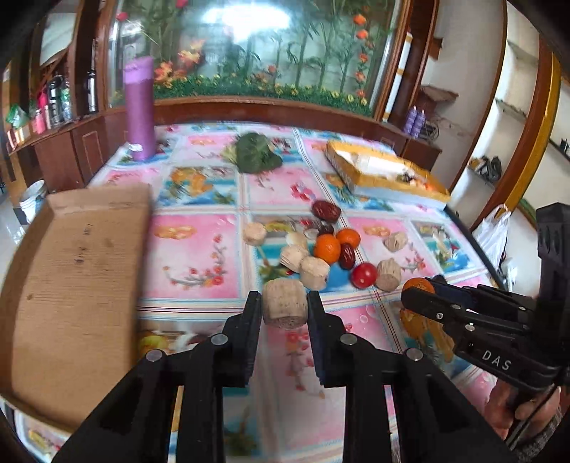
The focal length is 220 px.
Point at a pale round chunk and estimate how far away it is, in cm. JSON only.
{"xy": [285, 307], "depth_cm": 10.4}
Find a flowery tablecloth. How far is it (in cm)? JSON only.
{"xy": [200, 249], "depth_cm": 24.0}
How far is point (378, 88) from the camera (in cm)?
113.3
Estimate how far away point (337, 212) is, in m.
0.299
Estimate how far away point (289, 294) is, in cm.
10.9
